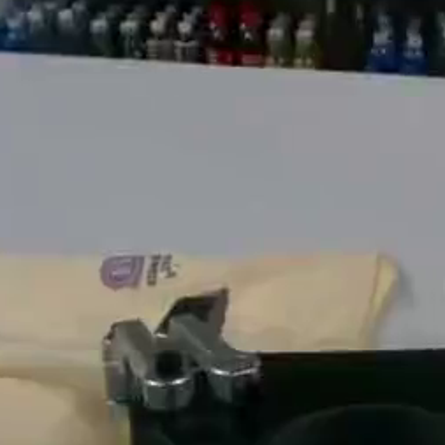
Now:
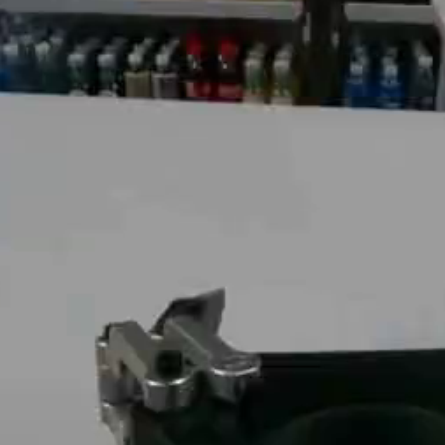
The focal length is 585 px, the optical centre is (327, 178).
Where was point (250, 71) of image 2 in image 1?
[273, 40]
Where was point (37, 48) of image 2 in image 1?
[60, 15]
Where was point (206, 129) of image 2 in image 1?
[234, 92]
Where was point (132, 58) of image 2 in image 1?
[155, 26]
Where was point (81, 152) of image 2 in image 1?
[110, 113]
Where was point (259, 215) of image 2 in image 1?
[289, 178]
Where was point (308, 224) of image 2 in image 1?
[339, 187]
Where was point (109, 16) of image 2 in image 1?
out of view
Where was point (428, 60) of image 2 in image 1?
out of view
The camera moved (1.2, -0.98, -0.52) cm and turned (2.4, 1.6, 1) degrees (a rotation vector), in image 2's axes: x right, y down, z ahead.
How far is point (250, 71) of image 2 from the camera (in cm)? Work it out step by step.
Match in image 1: (273, 40)
Lens distortion: small
Without the rotation = (273, 40) rotated by (-2.4, -1.6, -1) degrees = (255, 66)
Disparity in x = 255 - 250 = 5 px, too small to triangulate
Estimated depth ~ 141.1 cm
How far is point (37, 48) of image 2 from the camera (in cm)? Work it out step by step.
Match in image 1: (60, 15)
Lens distortion: small
Without the rotation = (60, 15) rotated by (-2.4, -1.6, -1) degrees = (40, 44)
Disparity in y = 44 - 48 = -4 px, too small to triangulate
Estimated depth ~ 140.5 cm
